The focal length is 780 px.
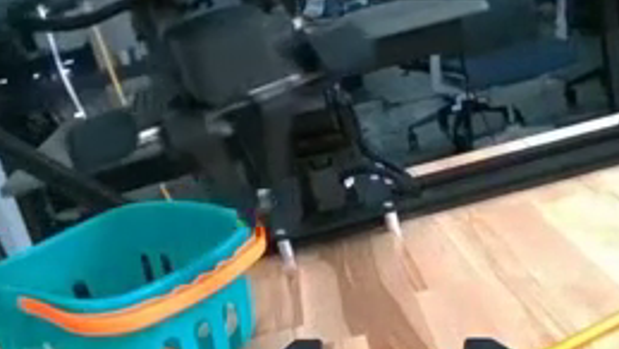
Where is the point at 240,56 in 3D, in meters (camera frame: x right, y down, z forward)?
(-0.039, -0.066, 0.446)

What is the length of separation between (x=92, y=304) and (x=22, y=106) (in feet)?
10.501

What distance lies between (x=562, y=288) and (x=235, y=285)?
0.229 m

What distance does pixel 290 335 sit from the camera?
0.575 m

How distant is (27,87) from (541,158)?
3037 mm

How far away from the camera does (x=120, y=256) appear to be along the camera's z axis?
2.211ft

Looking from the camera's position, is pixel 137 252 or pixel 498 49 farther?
pixel 498 49

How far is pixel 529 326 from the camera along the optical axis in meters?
0.497

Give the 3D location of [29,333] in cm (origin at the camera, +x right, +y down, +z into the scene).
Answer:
(-19.3, 11.0, 53.0)

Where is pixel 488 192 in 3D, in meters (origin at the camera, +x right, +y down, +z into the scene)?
(0.178, 0.019, 0.766)

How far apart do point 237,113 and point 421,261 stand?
25.8 centimetres

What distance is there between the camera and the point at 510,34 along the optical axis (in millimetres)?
3381

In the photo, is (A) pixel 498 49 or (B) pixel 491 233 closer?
(B) pixel 491 233

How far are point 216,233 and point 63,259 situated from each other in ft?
0.510

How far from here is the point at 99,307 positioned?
471 mm

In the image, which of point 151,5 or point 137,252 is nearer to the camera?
point 151,5

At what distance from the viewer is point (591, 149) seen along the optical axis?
797 mm

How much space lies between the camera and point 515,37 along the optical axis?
3380 mm

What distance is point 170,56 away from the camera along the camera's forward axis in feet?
1.449

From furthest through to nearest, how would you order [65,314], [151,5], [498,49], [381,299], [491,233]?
[498,49] > [491,233] > [381,299] > [65,314] > [151,5]

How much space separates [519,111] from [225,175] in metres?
3.213

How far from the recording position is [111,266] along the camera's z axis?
2.214ft

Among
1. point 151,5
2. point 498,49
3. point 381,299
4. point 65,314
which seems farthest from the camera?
point 498,49
